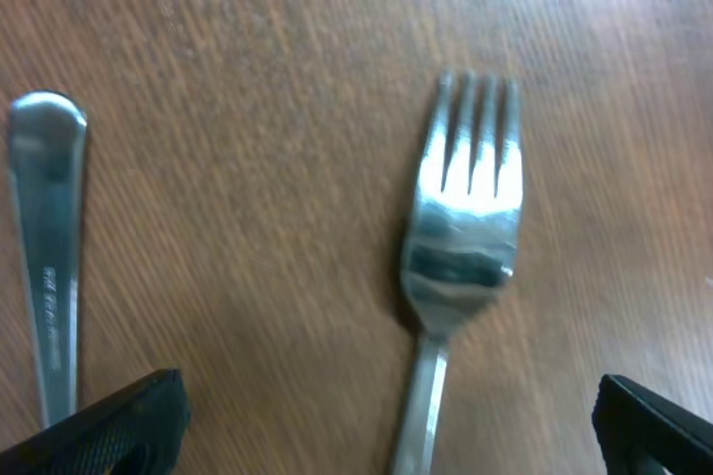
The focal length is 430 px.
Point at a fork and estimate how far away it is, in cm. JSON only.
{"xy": [458, 255], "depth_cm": 10.8}
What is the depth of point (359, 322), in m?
0.128
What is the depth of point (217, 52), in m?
0.109
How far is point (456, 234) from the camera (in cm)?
10.8
